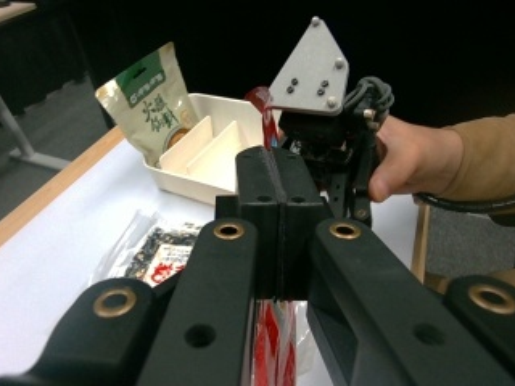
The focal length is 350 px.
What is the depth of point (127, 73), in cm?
43.7
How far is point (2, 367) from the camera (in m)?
0.347
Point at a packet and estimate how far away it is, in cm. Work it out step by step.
Position in the image: (144, 100)
Edges: (131, 66), (181, 136)
Span in the image = sqrt((181 - 131)^2 + (136 - 66)^2) = 86 px
Real span: about 12.2 cm
Depth = focal length * real span / span in the image = 350 * 12.2 / 86 = 49.7 cm
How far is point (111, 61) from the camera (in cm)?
145.8
